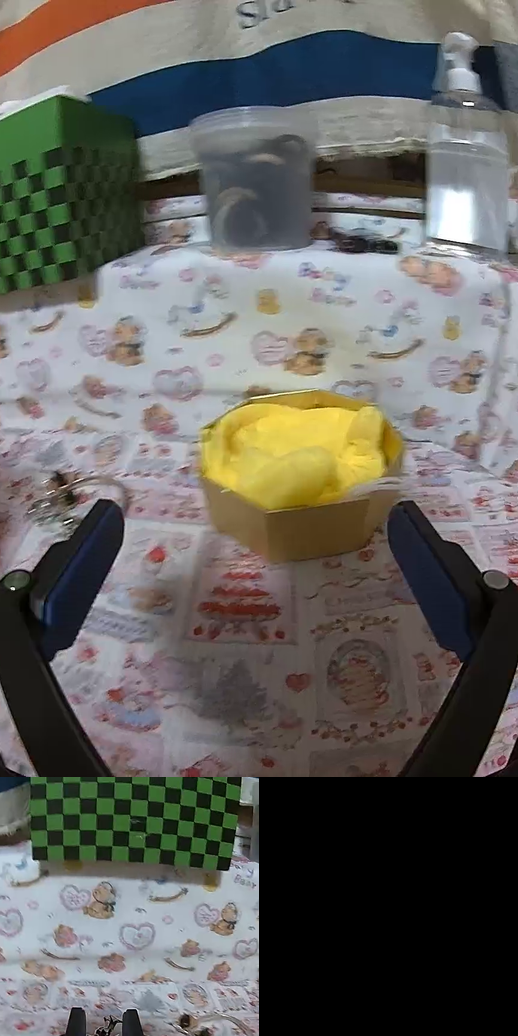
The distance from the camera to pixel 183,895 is 25.2 centimetres.
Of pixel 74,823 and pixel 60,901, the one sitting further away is pixel 60,901.
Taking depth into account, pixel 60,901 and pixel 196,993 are 17.6 centimetres apart.
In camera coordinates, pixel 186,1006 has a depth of 25.3 centimetres.
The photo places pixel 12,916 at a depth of 23.9 centimetres.
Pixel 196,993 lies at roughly 27.3 centimetres from the camera.
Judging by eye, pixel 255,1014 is 24.6 centimetres from the camera.
